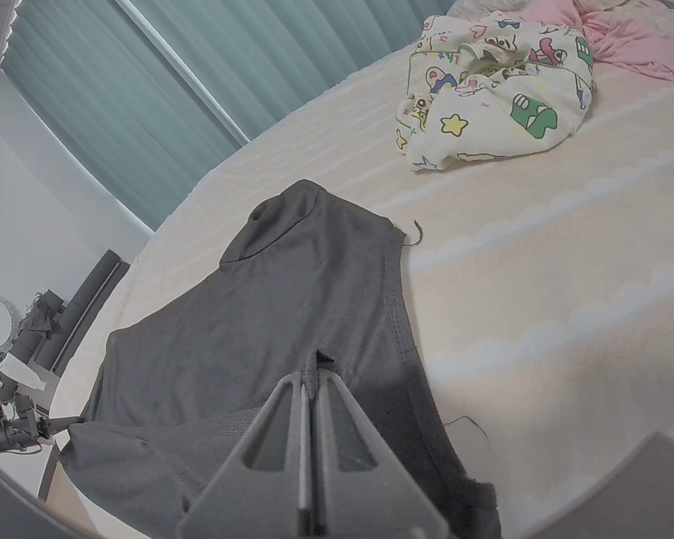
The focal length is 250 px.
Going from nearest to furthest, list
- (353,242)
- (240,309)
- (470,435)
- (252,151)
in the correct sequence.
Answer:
1. (470,435)
2. (353,242)
3. (240,309)
4. (252,151)

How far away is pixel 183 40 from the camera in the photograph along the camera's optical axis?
3.044 feet

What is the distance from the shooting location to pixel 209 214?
604 mm

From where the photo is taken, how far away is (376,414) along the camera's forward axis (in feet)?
0.417

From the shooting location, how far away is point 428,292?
0.162 m

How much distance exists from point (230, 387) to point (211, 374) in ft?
0.112

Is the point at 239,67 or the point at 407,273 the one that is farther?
the point at 239,67

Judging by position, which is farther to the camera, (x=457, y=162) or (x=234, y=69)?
(x=234, y=69)

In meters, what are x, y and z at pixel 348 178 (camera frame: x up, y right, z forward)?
(0.117, 0.017, 0.312)

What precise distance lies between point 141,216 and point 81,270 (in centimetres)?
81.2

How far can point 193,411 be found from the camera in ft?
0.622

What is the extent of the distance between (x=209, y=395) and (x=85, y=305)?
7.624 ft

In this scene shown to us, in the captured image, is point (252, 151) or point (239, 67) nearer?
point (252, 151)

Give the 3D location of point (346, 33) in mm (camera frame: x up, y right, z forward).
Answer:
(1244, 94, 994)

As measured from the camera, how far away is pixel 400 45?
3.397ft

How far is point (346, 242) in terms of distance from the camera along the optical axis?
222 millimetres

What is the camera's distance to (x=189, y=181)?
5.711 ft

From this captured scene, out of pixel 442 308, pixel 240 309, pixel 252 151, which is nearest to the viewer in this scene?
pixel 442 308

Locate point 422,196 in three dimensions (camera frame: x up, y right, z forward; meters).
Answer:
(0.065, 0.079, 0.219)

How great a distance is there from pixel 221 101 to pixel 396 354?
68.93 inches

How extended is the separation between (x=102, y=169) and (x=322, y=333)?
268.6cm

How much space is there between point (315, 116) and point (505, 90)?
64.6cm

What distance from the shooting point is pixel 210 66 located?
1.083 metres
